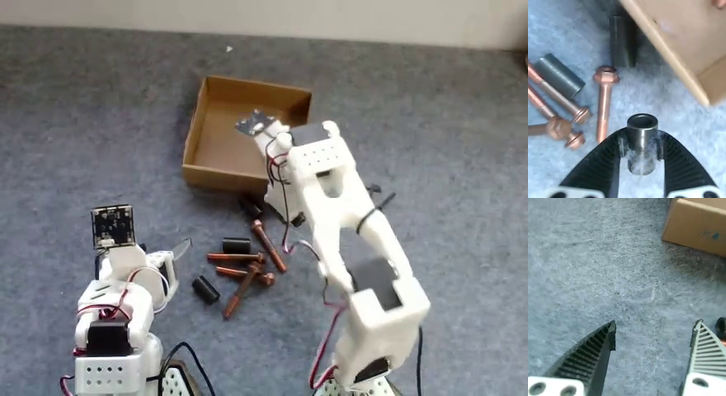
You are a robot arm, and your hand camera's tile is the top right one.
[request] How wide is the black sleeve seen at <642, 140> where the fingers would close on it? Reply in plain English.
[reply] The true width of the black sleeve seen at <642, 140> is 2.7 cm.
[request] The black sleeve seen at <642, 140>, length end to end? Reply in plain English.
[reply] Physically, the black sleeve seen at <642, 140> is about 3.8 cm in length.
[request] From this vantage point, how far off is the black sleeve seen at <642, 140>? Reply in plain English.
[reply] Relative to the camera, the black sleeve seen at <642, 140> sits at a depth of 10.9 cm.
